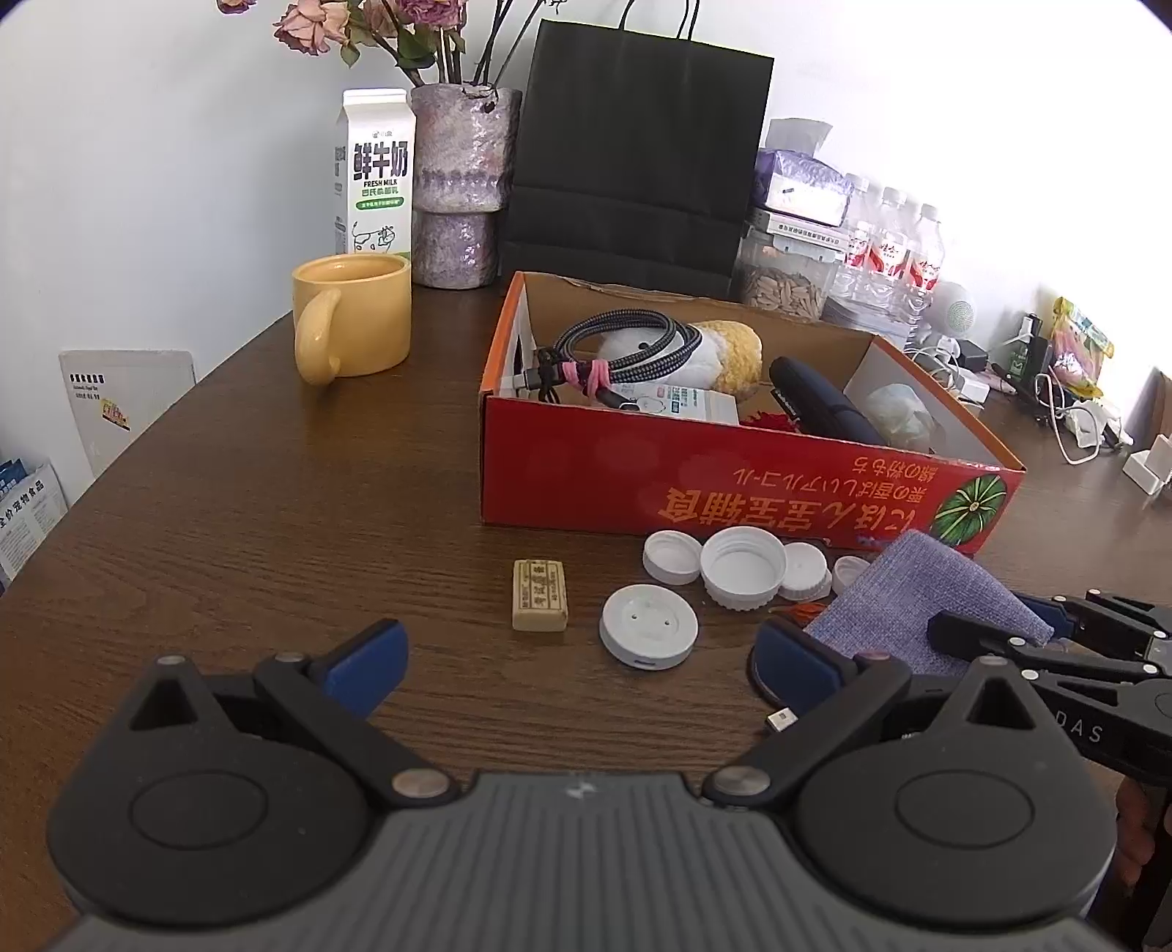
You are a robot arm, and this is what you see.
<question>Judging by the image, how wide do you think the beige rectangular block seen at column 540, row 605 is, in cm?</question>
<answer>2.3 centimetres</answer>
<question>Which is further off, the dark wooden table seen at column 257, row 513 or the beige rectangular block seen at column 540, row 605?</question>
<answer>the dark wooden table</answer>
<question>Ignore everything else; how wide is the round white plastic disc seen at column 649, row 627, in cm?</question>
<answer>4.1 centimetres</answer>
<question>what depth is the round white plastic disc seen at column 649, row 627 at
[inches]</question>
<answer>8.6 inches</answer>
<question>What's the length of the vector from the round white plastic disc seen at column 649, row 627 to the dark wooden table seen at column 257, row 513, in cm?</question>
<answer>20.7 centimetres</answer>
